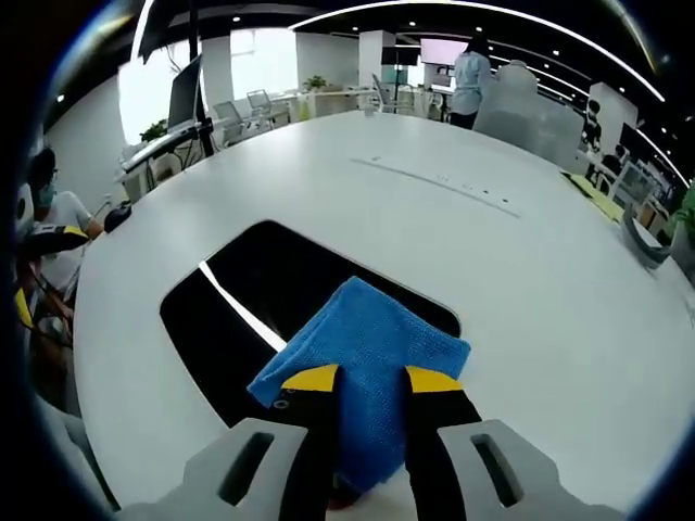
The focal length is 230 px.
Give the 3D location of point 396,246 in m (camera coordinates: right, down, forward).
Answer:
(0.035, -0.017, 0.219)

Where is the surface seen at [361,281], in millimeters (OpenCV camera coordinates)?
(0, 11, 145)

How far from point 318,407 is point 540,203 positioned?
0.440 meters

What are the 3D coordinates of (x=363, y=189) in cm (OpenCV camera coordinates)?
(0.3, -10.4, 30.3)

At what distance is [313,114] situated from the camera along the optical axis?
3140 millimetres

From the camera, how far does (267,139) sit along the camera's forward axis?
0.571 metres

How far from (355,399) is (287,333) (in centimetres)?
7.3

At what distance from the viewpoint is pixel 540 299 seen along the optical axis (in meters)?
0.169

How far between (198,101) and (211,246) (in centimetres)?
71.5

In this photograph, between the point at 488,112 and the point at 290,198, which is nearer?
the point at 290,198

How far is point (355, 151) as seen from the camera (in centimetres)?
42.6

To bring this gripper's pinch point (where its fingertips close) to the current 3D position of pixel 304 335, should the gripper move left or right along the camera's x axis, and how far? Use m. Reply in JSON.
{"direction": "left", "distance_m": 0.044}

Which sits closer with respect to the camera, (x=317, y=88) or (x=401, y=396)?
(x=401, y=396)

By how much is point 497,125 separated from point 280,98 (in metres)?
4.158

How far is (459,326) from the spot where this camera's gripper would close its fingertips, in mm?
66

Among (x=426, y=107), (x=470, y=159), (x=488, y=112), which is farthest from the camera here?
(x=426, y=107)

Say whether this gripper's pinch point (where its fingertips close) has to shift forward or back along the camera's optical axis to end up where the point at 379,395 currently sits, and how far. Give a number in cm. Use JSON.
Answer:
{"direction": "back", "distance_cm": 2.6}

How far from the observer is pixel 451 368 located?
11.4cm

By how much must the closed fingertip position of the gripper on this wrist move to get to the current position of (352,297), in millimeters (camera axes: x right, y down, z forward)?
(-16, -35, 10)

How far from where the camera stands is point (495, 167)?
1.327 feet

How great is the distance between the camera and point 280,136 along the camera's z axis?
1.915ft

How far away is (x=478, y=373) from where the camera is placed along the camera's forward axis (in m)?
0.129

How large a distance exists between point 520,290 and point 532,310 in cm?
2.5

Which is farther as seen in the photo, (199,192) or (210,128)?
(210,128)

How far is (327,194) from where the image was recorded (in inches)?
11.59

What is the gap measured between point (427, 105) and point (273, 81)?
3429 millimetres

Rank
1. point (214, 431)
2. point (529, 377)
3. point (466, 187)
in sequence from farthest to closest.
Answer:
1. point (466, 187)
2. point (529, 377)
3. point (214, 431)
